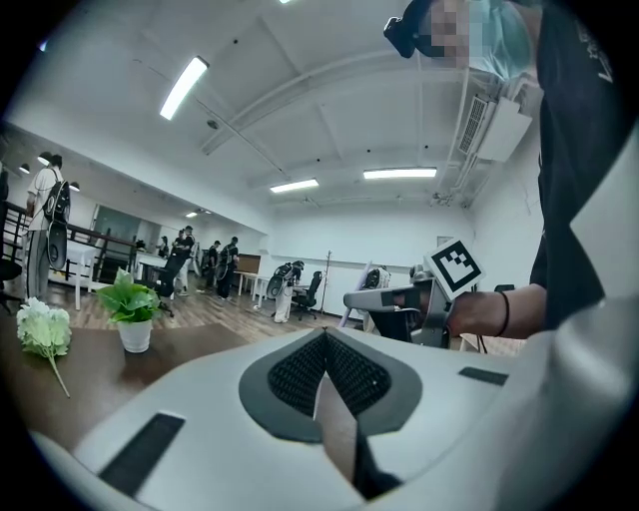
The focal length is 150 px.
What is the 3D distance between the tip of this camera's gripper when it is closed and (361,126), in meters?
2.953

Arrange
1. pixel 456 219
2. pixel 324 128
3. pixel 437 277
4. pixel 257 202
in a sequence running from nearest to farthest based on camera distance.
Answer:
pixel 437 277, pixel 324 128, pixel 456 219, pixel 257 202

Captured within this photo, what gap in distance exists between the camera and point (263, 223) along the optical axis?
15.050ft

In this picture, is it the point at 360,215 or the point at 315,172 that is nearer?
the point at 315,172

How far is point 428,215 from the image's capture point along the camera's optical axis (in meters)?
3.150

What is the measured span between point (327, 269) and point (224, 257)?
2.783 meters

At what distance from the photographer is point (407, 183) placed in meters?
2.943

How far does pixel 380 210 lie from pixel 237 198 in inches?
152.27

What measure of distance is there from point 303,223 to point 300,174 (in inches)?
58.00

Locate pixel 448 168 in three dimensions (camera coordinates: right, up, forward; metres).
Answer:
(2.442, 1.647, 2.139)

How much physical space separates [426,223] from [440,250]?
388.7 centimetres

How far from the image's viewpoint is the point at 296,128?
2.227 meters

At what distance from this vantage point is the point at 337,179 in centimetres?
335.2

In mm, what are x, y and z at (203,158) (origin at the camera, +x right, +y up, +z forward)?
(-2775, 2260, 2653)

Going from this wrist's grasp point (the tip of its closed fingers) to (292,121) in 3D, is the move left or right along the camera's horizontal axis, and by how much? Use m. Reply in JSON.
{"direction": "left", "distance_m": 0.509}

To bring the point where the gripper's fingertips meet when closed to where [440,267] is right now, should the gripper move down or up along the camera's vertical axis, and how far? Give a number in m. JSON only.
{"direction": "up", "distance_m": 0.036}

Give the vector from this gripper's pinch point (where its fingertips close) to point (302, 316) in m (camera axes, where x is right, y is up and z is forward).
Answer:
(-0.447, -1.397, 3.189)

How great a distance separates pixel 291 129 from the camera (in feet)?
7.394

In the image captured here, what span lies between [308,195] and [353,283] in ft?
8.940

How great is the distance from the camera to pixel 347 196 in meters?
3.666

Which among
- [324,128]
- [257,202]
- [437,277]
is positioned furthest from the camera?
[257,202]

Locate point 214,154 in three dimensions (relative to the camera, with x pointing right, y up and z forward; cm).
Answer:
(-256.4, 239.8, 277.4)

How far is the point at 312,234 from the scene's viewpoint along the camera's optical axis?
4253 mm

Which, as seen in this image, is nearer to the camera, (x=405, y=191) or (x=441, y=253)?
(x=441, y=253)

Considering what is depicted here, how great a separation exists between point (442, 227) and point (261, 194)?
5133 mm

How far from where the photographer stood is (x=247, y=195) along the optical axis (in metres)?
3.976
